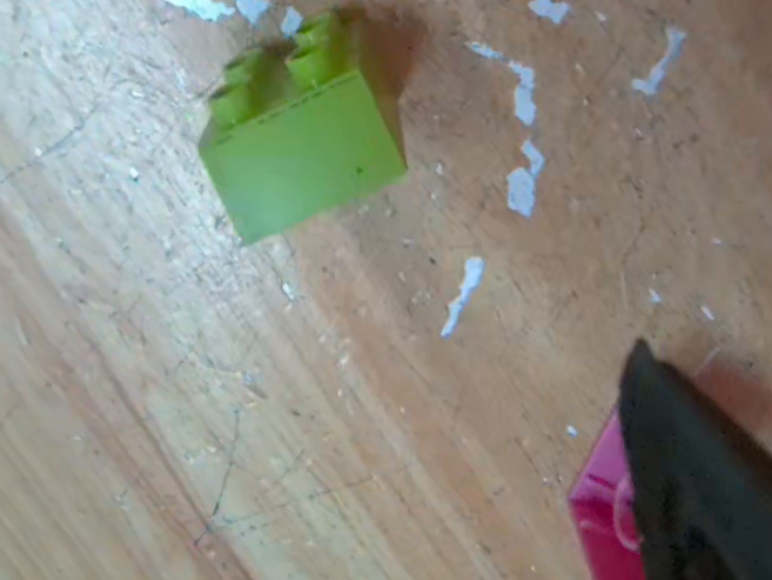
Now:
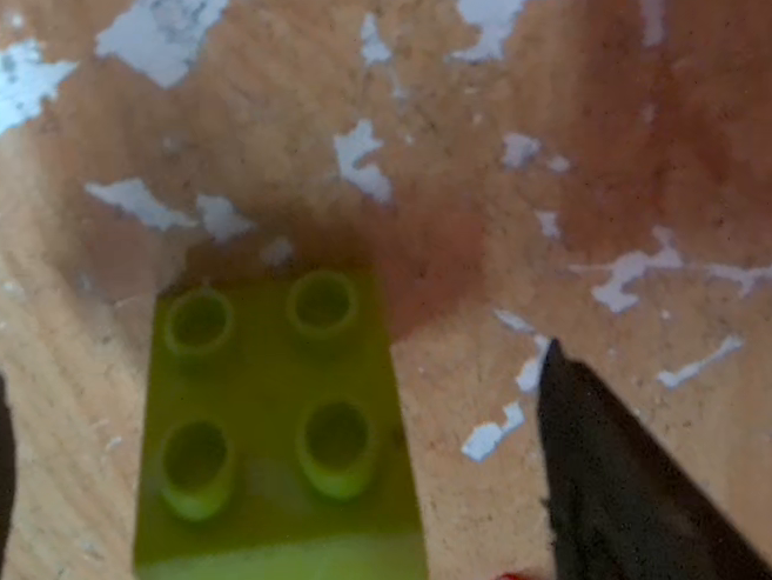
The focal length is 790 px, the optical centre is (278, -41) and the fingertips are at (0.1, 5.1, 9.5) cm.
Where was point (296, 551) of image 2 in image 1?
[289, 110]
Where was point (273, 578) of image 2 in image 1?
[280, 138]
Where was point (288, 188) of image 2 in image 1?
out of view
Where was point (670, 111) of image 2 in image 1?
out of view
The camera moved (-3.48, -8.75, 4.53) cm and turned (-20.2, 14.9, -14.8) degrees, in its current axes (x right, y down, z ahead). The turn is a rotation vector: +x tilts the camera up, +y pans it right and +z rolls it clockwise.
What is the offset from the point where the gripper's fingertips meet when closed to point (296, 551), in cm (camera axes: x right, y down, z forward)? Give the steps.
Same point in image 1: (289, 110)
Lens distortion: small
Corrected for the turn = (289, 110) rotated by (20.2, -14.9, 14.8) degrees = (76, -200)
Disparity in y = -200 - 551 = -751 px
Pixels from centre = -200 - (-41) = -159 px
Depth = (focal length * move down - pixels from centre * move ahead) / disparity = (790 * (-8.75) - (-159) * 4.53) / (-751) = (-6912.5 - (-720.27)) / (-751) = -6192.23 / (-751) = 8.2 cm
Right of the camera ~ 0.2 cm
Down from the camera ~ 5.8 cm
Offset = (right, down, depth) - fingertips = (0.2, 5.8, 8.2) - (0.1, 5.1, 9.5) = (0.1, 0.7, -1.3) cm
Between the fingers? yes
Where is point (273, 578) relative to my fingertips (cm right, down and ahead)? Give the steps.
Same point in image 1: (280, 138)
Lens distortion: small
Corrected for the turn = (280, 138) rotated by (20.2, -14.9, 14.8) degrees = (61, -174)
Disparity in y = -174 - 578 = -752 px
Pixels from centre = -174 - (-41) = -133 px
Depth = (focal length * move down - pixels from centre * move ahead) / disparity = (790 * (-8.75) - (-133) * 4.53) / (-752) = (-6912.5 - (-602.49)) / (-752) = -6310.01 / (-752) = 8.4 cm
Right of the camera ~ -0.1 cm
Down from the camera ~ 6.1 cm
Offset = (right, down, depth) - fingertips = (-0.1, 6.1, 8.4) - (0.1, 5.1, 9.5) = (-0.2, 1.0, -1.1) cm
Between the fingers? yes
